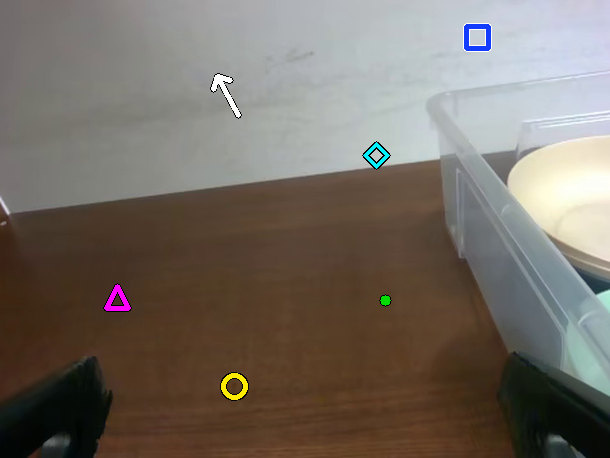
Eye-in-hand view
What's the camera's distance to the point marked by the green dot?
The depth is 36.4 centimetres.
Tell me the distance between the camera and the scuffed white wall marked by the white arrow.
I'd say 56.4 centimetres.
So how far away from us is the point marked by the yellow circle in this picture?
Approximately 30.9 centimetres.
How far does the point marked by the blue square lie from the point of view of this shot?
Close to 52.4 centimetres.
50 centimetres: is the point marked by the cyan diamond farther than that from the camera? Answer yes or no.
yes
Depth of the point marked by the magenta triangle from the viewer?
Close to 43.2 centimetres.
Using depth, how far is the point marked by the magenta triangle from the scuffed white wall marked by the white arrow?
Estimated: 31.8 centimetres.
